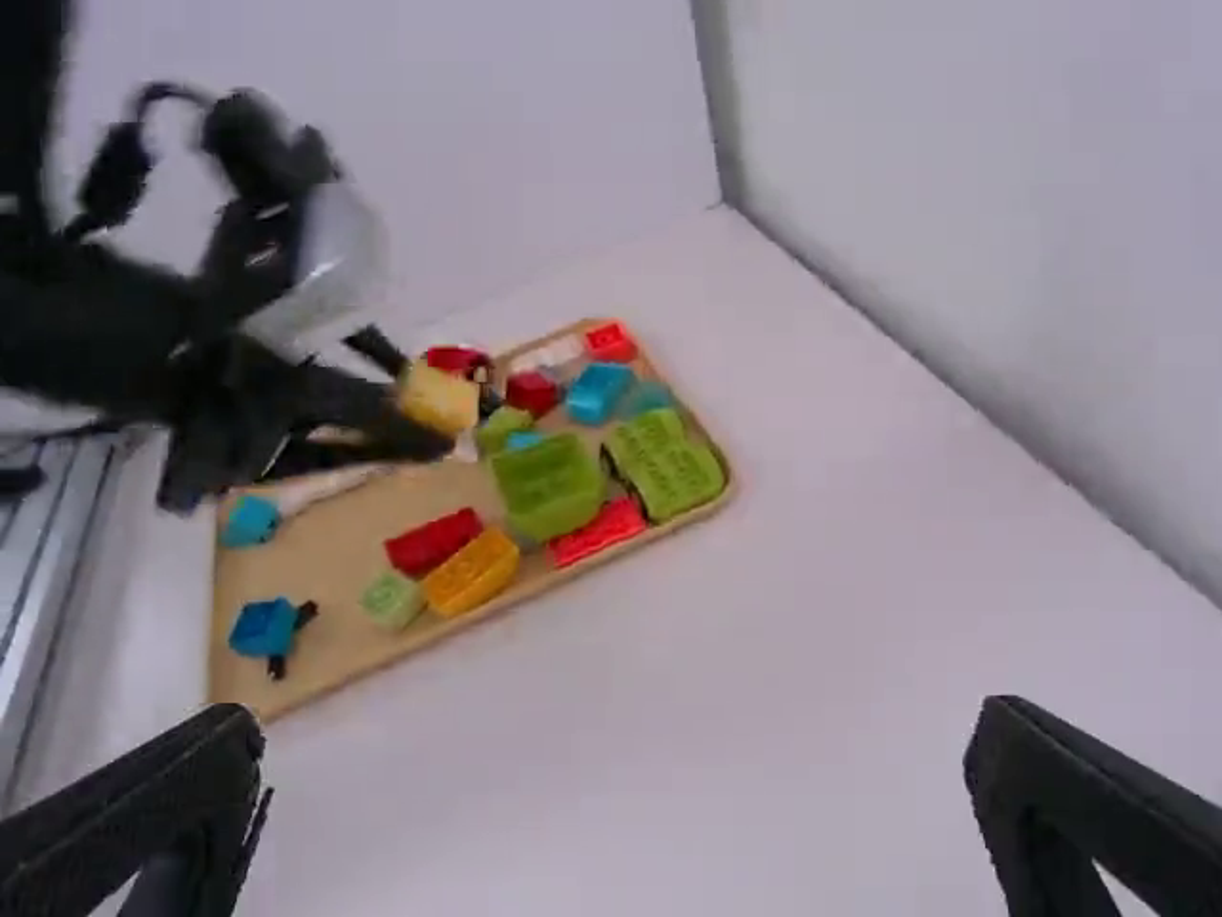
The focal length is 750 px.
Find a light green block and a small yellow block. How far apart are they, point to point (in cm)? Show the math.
Light green block: pixel (392, 600), depth ≈ 48.1 cm
Small yellow block: pixel (482, 568), depth ≈ 48.8 cm
Difference across the image ≈ 6.0 cm
Depth difference = 48.8 − 48.1 = 0.7 cm
Distance = √(difference across the image² + depth difference²) = √(6.0² + 0.7²) = 6.0 cm
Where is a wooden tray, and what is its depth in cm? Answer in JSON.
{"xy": [325, 554], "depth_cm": 56.0}
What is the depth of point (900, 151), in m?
0.525
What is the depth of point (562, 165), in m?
0.728
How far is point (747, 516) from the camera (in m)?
0.495
